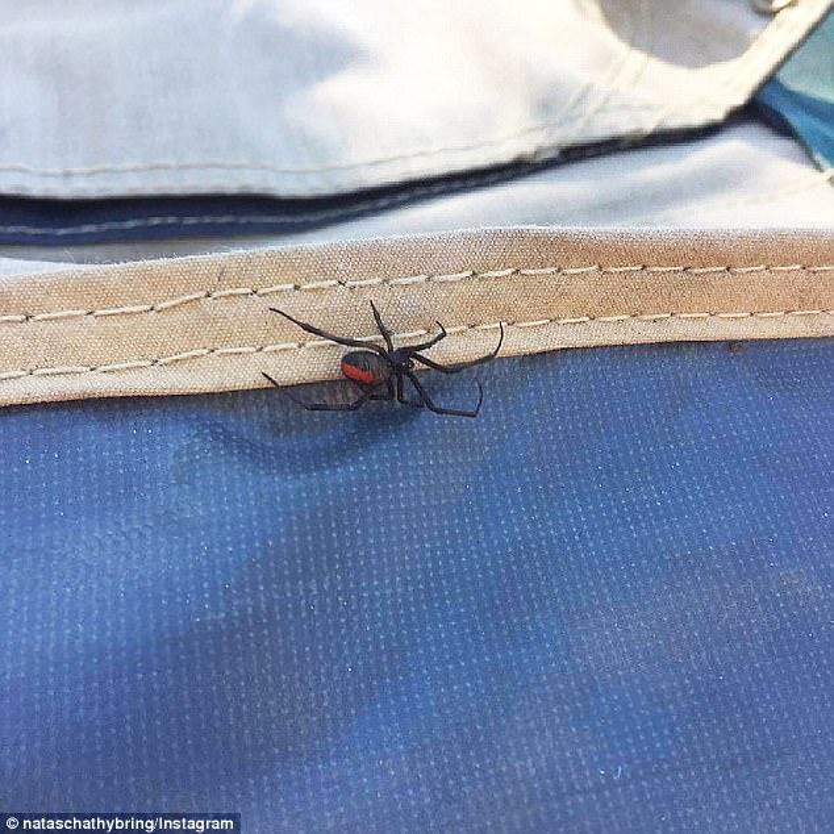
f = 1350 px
Edge to edge, how wide is the redback spider? Give it in m. Answer in a sentence.
=> The redback spider is approximately 0.014 m in width.
From this vantage point, how far off is the redback spider? Give it in m. Answer in a sentence.
=> The redback spider is at a depth of 0.187 m.
